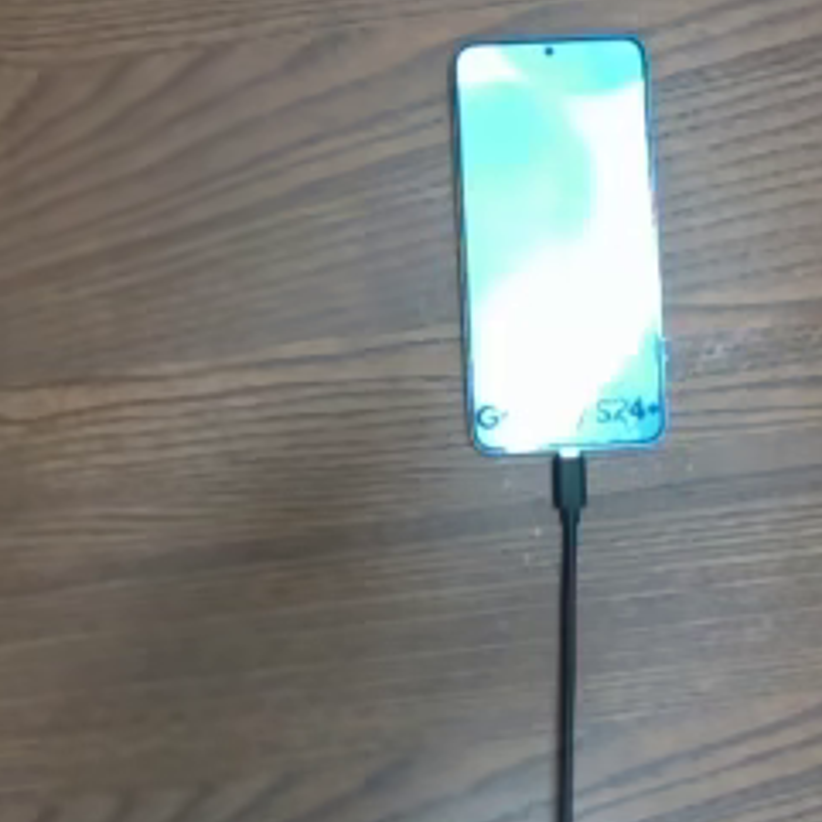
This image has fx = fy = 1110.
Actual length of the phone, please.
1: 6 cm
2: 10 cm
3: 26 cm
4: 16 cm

4

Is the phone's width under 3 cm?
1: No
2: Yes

1

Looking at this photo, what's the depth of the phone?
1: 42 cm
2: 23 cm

1

